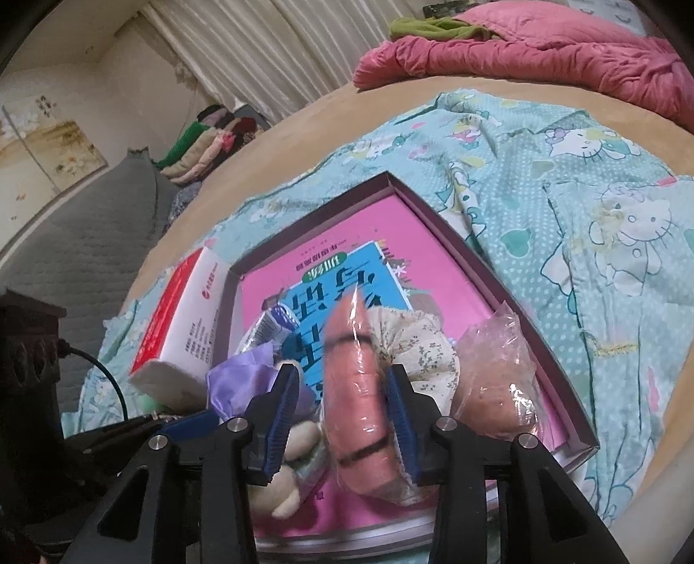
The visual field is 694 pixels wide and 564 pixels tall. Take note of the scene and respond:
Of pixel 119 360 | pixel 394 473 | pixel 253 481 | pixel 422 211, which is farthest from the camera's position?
pixel 119 360

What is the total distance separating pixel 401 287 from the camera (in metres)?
0.21

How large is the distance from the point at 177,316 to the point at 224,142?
181.2 cm

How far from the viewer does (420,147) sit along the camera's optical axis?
13.92 inches

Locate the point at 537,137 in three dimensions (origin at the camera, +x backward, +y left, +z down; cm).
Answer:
(-22.8, -21.7, -17.0)

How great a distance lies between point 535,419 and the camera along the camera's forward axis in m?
0.08

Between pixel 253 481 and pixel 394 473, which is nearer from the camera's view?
pixel 253 481

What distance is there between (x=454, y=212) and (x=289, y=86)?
2.73 meters

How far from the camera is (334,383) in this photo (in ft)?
0.38

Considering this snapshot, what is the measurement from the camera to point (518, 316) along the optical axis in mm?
124

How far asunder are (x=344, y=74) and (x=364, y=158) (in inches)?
100.97

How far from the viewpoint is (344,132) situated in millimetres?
595

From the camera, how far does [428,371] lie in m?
0.11

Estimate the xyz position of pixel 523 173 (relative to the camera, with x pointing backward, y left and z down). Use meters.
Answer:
(-0.215, -0.171, -0.109)

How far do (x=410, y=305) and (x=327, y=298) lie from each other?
3.12 inches

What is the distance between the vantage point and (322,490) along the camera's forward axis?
0.432 ft

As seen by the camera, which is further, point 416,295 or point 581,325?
point 416,295

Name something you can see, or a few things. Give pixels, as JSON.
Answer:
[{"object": "clear bag", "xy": [497, 379]}]
